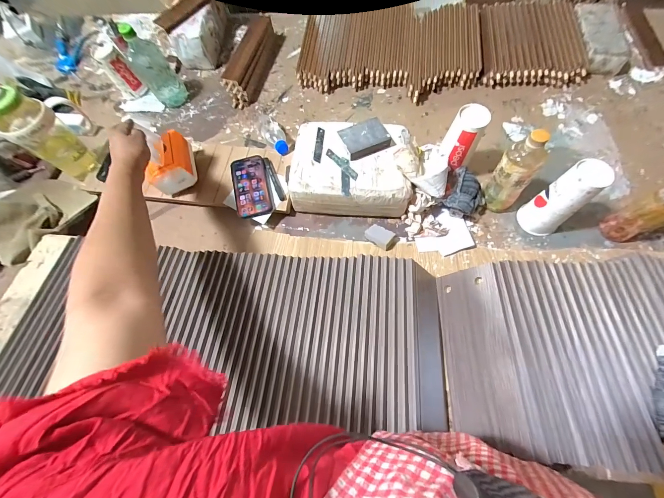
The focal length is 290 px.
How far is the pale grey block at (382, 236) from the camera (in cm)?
64.0
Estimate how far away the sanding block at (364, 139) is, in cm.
63.3
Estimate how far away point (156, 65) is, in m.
0.72
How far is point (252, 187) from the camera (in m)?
0.68
